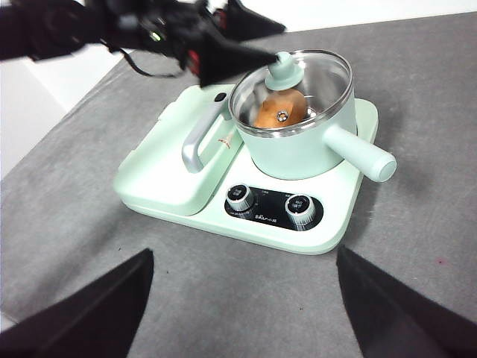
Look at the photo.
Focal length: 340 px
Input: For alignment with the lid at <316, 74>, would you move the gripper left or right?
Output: right
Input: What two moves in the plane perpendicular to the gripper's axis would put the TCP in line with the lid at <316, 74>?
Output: right 0.092 metres, up 0.039 metres
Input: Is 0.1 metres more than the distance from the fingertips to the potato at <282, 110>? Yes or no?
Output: no
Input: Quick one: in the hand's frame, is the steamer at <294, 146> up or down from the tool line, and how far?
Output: down 0.035 metres
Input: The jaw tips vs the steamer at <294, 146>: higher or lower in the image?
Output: lower
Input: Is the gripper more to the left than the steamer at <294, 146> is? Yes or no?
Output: yes
